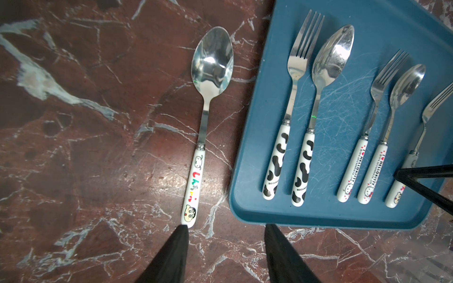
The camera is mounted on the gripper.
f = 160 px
- To push the spoon at 205,123 toward the cow-print fork at 291,98, should I put my hand on the right or left side of the spoon at 205,123, as seen from the camera?
a: left b: right
- a
- Is it accurate to tell a viewer of this photo that the spoon at 205,123 sits on the left side of the Hello Kitty fork at 369,127?
a: yes b: no
- a
- Which side border of the image, left or right, has less space between it and the blue tray at 343,215?
a: right b: left
- a
- Would the Hello Kitty fork at 369,127 have to shift right in the image to move horizontally toward the cow-print fork at 291,98?
a: no b: yes
- a
- If the left and right halves of the photo were swapped, would the part of the blue tray at 343,215 end up in the left half?
a: yes b: no
- a
